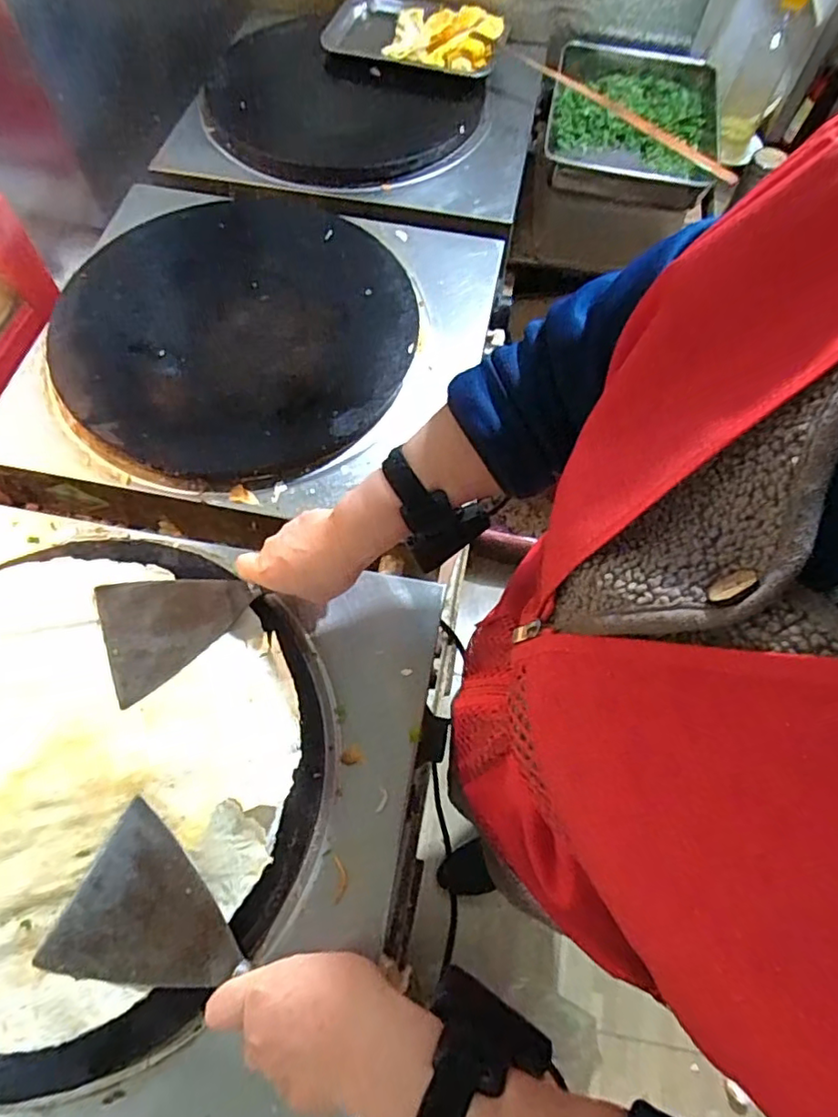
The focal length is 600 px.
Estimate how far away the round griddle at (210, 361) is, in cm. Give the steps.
Edge pixels: (46, 340), (418, 340)
True span ≈ 41.7 cm
Span in the image = 418 − 46 = 372 px
Depth = focal length × true span / span in the image = 600 × 41.7 / 372 = 67.3 cm
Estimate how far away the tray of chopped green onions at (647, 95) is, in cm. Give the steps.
Edge pixels: (553, 96), (718, 127)
True span ≈ 24.8 cm
Span in the image = √((718 − 553)² + (127 − 96)²) = 168 px
Depth = focal length × true span / span in the image = 600 × 24.8 / 168 = 88.6 cm
